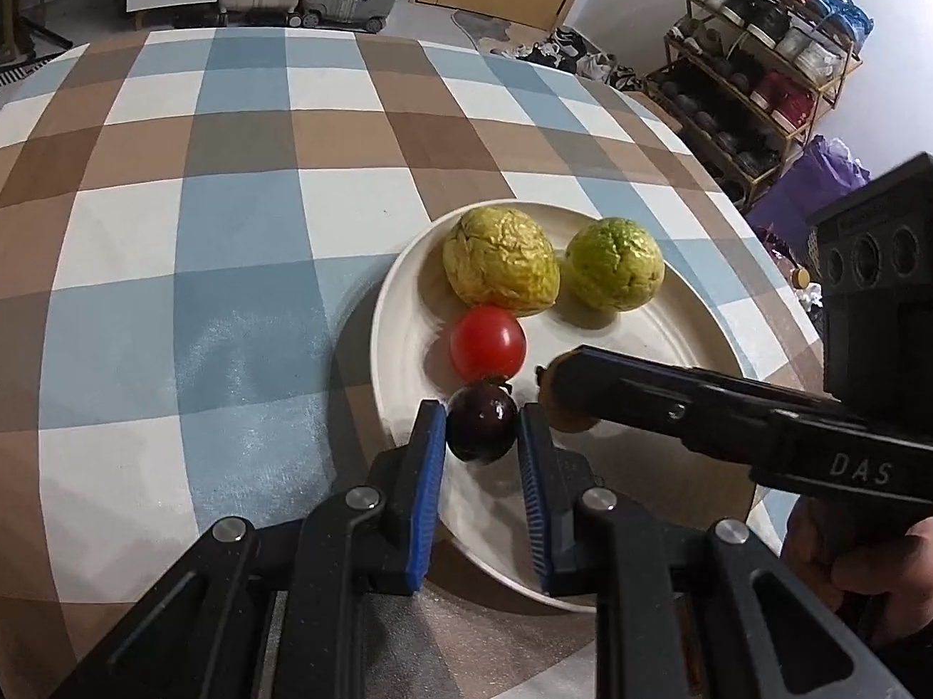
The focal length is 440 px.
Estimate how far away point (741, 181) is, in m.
1.357
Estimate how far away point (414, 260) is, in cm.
17.8
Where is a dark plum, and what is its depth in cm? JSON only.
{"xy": [481, 433], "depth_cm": 12.0}
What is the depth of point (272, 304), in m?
0.169
